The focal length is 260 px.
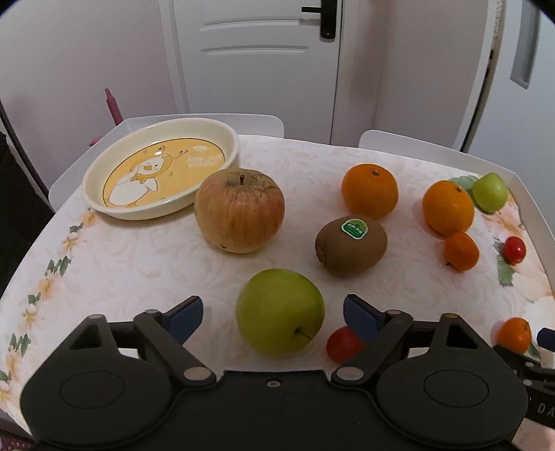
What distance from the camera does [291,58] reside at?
92.2 cm

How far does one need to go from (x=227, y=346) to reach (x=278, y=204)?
10.9cm

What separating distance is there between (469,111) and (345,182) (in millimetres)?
292

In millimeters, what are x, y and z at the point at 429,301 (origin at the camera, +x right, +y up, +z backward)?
(130, -51, -186)

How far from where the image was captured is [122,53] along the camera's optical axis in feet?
2.256

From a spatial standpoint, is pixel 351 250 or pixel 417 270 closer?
pixel 351 250

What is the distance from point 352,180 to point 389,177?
37mm

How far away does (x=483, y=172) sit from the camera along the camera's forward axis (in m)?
0.286

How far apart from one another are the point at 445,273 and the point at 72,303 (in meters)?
0.349

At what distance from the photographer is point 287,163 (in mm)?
305

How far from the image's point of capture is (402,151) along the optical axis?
310 millimetres

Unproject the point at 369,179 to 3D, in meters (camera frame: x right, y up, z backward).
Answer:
(0.087, 0.056, -0.223)

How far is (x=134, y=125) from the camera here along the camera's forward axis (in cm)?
35.5

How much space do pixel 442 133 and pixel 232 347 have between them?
493mm

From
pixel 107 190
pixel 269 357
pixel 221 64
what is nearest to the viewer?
pixel 269 357

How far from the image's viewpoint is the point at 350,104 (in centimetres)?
103.7

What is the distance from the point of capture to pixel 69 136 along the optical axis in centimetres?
60.0

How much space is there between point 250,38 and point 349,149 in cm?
96.0

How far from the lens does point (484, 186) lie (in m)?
0.242

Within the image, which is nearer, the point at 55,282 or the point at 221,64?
the point at 55,282

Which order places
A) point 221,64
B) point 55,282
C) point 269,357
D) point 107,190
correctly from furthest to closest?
point 221,64, point 107,190, point 55,282, point 269,357

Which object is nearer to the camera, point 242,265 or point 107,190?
point 242,265

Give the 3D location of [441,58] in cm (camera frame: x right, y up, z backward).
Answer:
(33.3, 36.4, -33.8)
